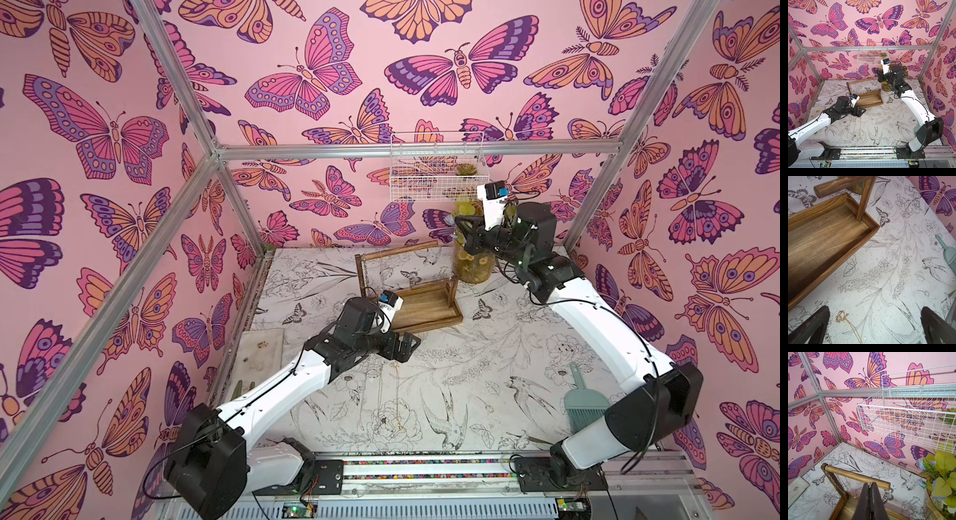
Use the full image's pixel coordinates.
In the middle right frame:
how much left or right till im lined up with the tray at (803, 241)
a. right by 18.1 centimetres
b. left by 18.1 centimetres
b
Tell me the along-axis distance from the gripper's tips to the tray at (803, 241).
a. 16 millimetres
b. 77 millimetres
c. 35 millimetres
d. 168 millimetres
d
